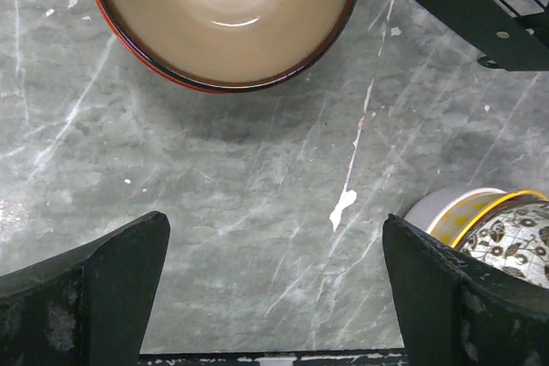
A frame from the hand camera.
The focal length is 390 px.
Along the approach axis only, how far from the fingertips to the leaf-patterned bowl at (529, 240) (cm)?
6.8 centimeters
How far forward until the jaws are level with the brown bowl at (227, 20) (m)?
0.115 meters
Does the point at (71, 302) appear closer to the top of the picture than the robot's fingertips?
no
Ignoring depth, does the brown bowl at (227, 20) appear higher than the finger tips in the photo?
yes
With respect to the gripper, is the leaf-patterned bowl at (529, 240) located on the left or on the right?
right
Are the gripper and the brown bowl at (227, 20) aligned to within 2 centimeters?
no
